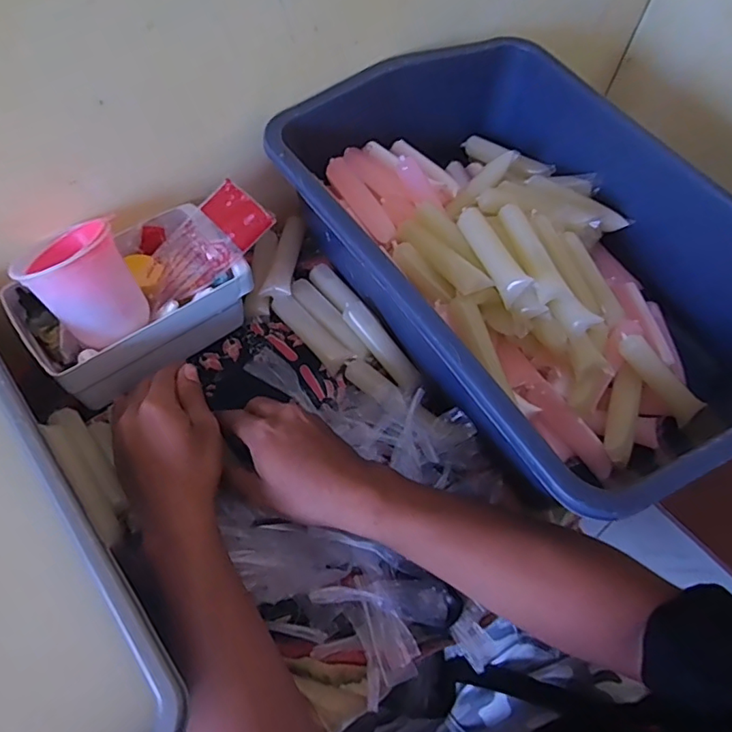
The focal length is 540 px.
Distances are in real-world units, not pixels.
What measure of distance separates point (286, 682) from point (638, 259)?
0.547 m

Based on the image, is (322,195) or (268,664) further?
(322,195)

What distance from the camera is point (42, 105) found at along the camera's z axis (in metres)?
0.404

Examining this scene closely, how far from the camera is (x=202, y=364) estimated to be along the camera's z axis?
1.801 feet

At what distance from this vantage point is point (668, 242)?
22.43 inches

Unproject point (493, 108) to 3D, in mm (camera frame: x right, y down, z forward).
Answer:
(157, -317, 659)

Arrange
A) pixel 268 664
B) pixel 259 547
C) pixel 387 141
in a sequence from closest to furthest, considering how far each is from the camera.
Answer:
pixel 268 664
pixel 259 547
pixel 387 141

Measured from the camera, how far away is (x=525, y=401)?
50.1 centimetres

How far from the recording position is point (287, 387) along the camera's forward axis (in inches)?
21.10

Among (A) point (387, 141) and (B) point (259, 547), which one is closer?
(B) point (259, 547)

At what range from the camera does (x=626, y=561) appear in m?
0.410

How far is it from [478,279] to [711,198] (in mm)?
251

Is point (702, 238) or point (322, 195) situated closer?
point (322, 195)

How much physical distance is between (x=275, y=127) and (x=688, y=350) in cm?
49.9

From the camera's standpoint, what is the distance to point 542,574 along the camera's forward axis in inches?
15.57

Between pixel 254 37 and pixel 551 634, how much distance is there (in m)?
0.544

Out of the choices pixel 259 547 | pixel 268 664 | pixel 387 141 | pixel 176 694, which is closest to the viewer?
pixel 176 694

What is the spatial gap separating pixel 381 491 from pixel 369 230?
0.921 feet

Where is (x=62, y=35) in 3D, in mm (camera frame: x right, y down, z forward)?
(-214, -233, 378)

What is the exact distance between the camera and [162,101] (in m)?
0.450

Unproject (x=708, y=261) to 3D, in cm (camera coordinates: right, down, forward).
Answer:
(34.8, -10.6, 54.5)

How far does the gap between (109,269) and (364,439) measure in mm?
263

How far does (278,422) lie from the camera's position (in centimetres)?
42.9
